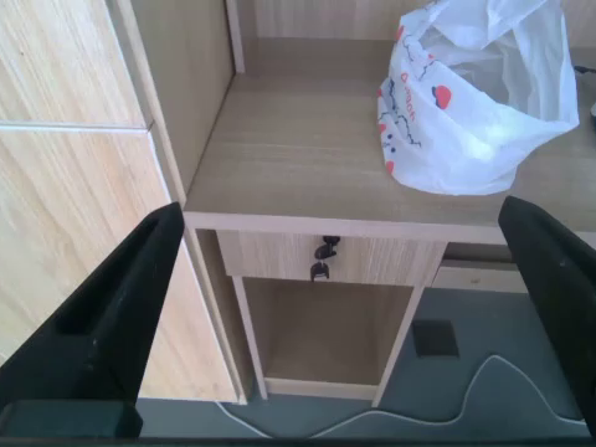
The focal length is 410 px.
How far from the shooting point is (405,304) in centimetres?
65.5

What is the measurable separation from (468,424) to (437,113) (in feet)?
2.674

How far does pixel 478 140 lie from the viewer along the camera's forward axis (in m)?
0.417

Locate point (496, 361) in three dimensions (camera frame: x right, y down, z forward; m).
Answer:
(0.512, 0.358, 1.034)

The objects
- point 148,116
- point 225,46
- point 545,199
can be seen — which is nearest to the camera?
point 148,116

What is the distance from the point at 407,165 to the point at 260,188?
7.00 inches

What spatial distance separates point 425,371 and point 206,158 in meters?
0.806

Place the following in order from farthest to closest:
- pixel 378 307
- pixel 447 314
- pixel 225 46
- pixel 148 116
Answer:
pixel 447 314 > pixel 378 307 > pixel 225 46 > pixel 148 116

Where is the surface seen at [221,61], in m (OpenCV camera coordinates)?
(-0.109, -0.232, 0.591)

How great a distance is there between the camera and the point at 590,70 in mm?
670

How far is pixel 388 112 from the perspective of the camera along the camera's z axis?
536 millimetres

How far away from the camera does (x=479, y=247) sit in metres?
0.530

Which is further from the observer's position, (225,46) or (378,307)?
(378,307)

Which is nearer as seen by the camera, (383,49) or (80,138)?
(80,138)

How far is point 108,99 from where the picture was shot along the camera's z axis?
1.211 ft

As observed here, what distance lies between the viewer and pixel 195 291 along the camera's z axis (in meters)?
0.584

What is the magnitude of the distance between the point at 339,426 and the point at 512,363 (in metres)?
0.475

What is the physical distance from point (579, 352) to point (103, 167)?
43.8cm

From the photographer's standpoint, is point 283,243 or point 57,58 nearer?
point 57,58

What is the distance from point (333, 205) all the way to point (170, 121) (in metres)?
0.198

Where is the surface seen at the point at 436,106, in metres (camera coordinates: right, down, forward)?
(0.153, -0.128, 0.450)

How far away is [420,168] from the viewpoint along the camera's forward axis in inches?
18.48

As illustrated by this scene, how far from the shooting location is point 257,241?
20.12 inches
